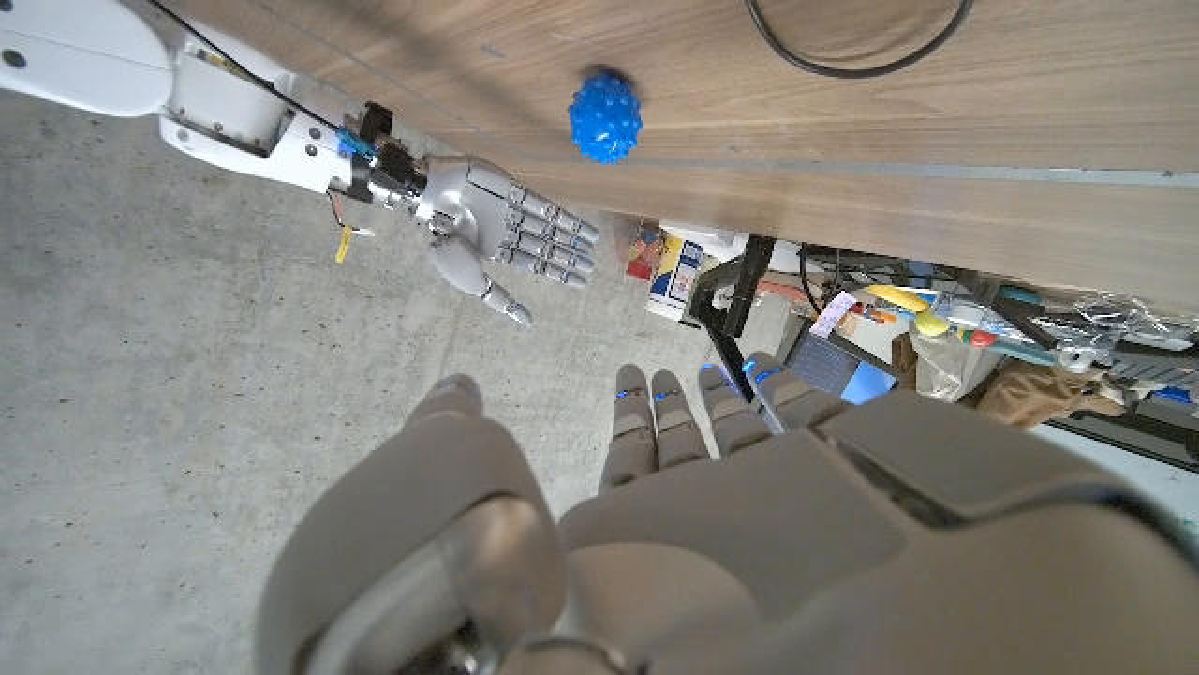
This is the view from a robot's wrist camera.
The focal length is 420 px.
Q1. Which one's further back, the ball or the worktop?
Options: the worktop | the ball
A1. the ball

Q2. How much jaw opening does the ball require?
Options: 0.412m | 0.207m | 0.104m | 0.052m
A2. 0.052m

